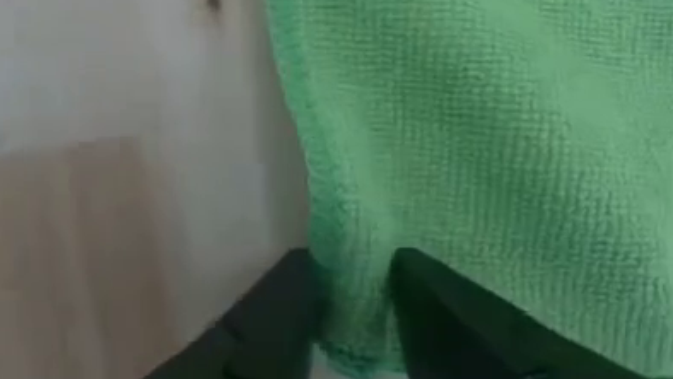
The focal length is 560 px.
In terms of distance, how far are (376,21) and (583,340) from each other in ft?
0.21

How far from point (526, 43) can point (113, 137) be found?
81 millimetres

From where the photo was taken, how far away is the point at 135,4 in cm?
9.4

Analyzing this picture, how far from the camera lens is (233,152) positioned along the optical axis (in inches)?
3.92

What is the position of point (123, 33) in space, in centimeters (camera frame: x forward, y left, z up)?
(9.3, 3.7, 2.7)

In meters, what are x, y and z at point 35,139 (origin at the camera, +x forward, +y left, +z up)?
(0.090, 0.051, 0.009)

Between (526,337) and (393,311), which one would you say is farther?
(393,311)

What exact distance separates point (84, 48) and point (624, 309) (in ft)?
0.37

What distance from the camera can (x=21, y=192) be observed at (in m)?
0.09

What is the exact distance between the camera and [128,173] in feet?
0.31

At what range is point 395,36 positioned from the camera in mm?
106

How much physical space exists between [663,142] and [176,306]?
0.342ft

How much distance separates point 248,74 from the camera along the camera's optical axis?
0.10 m

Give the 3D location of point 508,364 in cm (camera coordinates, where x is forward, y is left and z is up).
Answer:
(7.1, -2.1, -2.2)

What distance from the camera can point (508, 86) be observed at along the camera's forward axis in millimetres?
107

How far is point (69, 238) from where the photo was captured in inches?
3.65

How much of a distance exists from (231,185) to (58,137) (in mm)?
31

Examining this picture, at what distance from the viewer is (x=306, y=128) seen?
102 millimetres

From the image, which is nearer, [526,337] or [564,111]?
[526,337]

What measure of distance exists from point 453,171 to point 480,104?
14mm
